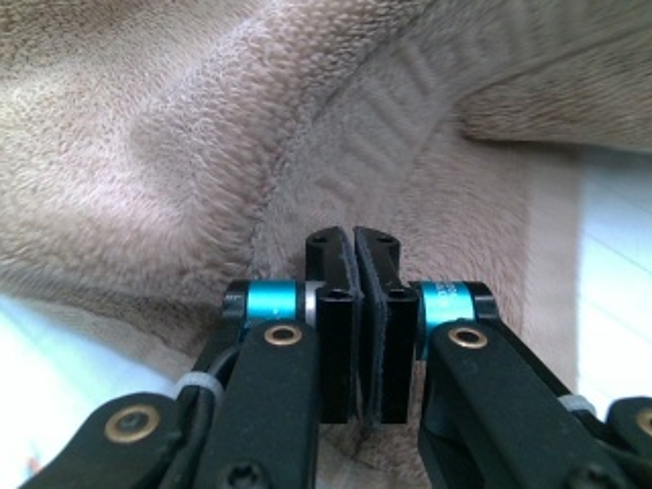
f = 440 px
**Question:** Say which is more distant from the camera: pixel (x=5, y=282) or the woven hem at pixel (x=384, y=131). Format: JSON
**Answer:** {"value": "woven hem at pixel (x=384, y=131)"}

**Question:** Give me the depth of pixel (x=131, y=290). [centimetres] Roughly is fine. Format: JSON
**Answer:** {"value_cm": 9}

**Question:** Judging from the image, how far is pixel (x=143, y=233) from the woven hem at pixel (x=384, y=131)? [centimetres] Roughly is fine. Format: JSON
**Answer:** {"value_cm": 7}

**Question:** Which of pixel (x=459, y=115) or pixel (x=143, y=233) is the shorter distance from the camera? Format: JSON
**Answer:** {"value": "pixel (x=143, y=233)"}

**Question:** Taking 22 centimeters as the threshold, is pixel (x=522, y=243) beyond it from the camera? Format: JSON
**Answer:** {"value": false}

